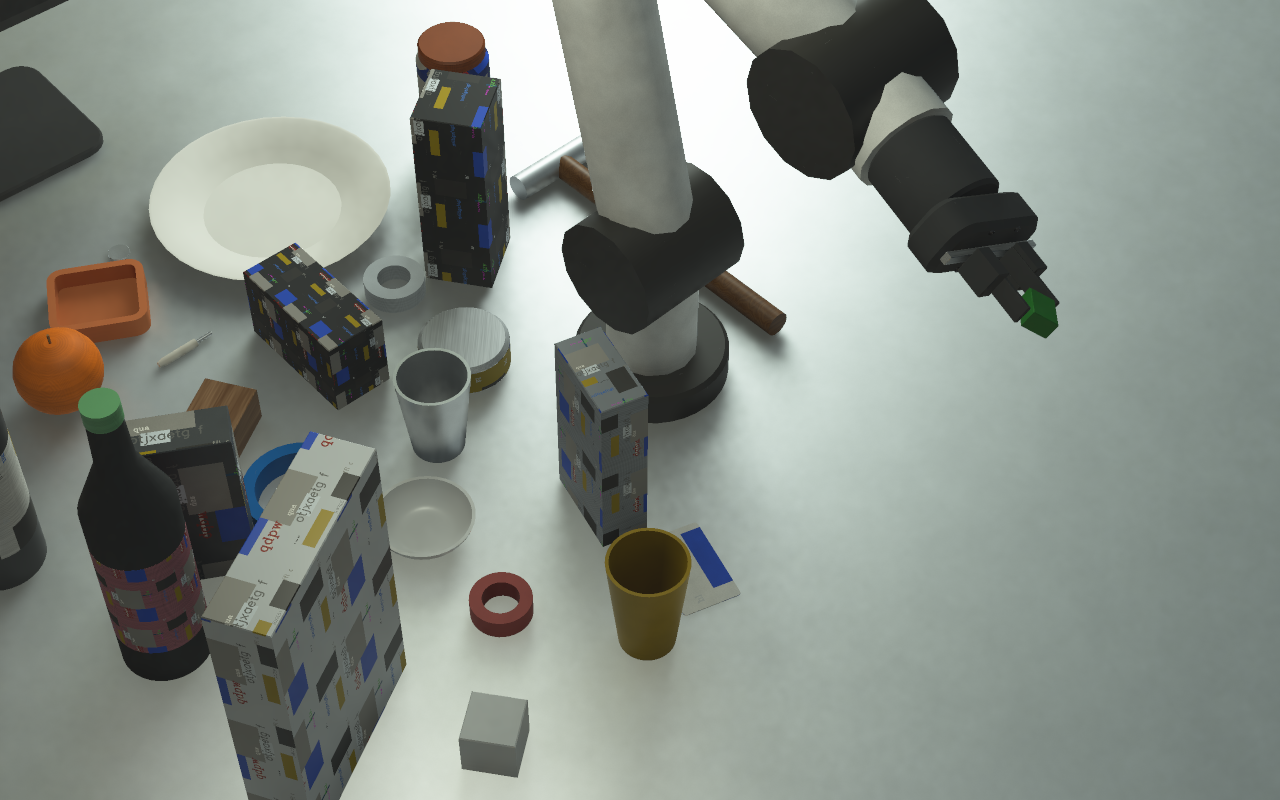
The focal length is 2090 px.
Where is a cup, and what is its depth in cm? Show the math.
Position in the image: (647, 573)
Endpoints: (641, 528), (664, 655)
Size in the image = √((664 − 641)² + (655 − 528)²) = 129 px
Physical size ≈ 11.0 cm
Depth = focal length × physical size ÷ size in the image = 2090 × 11.0 ÷ 129 = 178.2 cm
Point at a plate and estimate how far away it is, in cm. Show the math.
Position in the image: (268, 195)
Endpoints: (149, 214), (388, 178)
Size in the image = √((388 − 149)² + (214 − 178)²) = 242 px
Physical size ≈ 23.6 cm
Depth = focal length × physical size ÷ size in the image = 2090 × 23.6 ÷ 242 = 203.8 cm
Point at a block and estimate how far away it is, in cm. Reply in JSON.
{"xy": [1039, 313], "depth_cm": 147.2}
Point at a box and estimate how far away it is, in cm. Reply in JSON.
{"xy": [602, 434], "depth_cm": 169.1}
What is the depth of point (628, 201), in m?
1.747
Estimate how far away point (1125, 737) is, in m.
1.678
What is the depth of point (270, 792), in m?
1.571
